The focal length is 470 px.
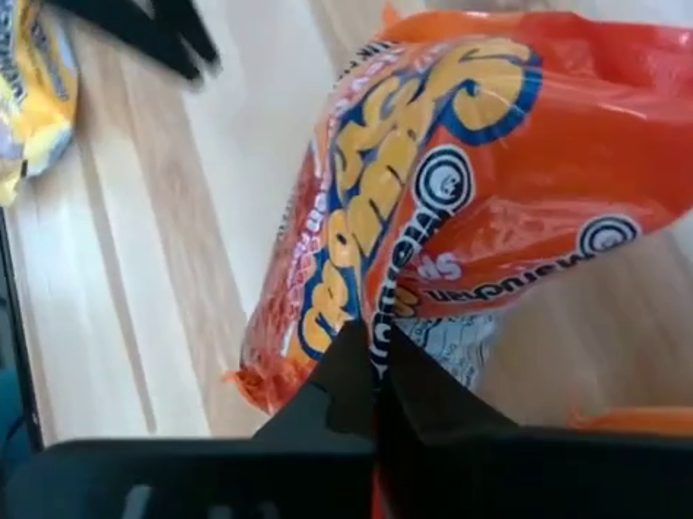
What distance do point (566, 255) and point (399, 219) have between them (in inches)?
1.24

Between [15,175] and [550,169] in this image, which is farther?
[15,175]

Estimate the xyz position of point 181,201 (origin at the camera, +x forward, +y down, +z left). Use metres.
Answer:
(0.249, -0.031, 0.089)

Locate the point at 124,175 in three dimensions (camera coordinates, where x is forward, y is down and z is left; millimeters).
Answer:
(277, -51, 135)

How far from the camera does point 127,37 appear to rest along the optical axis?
0.301 ft

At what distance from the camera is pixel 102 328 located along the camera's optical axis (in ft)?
0.939

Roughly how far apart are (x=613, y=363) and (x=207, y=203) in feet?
0.612

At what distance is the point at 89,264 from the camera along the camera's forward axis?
29.6 centimetres

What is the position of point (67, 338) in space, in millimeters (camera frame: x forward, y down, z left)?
(309, 55, 192)

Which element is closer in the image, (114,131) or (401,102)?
(401,102)

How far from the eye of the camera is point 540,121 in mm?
78

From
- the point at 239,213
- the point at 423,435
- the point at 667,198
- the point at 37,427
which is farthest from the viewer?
the point at 37,427

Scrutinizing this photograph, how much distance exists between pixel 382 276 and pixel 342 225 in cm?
2.3

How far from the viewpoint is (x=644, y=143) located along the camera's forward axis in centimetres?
7.8

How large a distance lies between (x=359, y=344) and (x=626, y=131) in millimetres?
57

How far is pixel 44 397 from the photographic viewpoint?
0.325 meters

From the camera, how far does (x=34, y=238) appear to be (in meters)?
0.338

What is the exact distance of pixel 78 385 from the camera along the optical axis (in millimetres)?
301

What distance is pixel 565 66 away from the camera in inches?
3.39

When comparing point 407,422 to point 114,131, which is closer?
point 407,422

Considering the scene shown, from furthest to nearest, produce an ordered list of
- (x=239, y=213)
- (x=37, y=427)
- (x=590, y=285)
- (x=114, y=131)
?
(x=37, y=427) > (x=114, y=131) > (x=239, y=213) > (x=590, y=285)

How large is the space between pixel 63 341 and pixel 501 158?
33.0 cm
